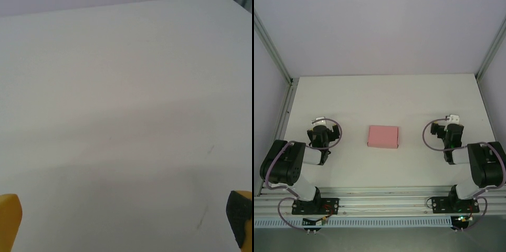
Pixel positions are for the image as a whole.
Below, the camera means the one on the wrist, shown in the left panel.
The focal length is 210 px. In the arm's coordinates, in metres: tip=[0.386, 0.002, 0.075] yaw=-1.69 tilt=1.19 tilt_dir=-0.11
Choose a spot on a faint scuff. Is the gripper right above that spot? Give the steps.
Faint scuff: pixel (203, 216)
Where the gripper would land: (128, 238)
Gap right in the picture ~ 0.054 m
Gap up in the picture ~ 0.014 m
Picture right, in the arm's axes = (cos(yaw), sin(yaw)) = (cos(-1.69), sin(-1.69)) = (-0.119, -0.993)
Picture up, in the arm's axes = (-sin(yaw), cos(yaw)) = (0.993, -0.119)
Move = gap right * picture right + gap up * picture up = 0.054 * (-0.119, -0.993) + 0.014 * (0.993, -0.119) = (0.007, -0.055) m
Goal = tip + move = (0.386, 0.002) + (0.007, -0.055) = (0.393, -0.053) m
Distance to move = sqrt(0.007**2 + (-0.055)**2) = 0.055 m
Lined up (within 0.02 m)? 0.055 >= 0.02, so no
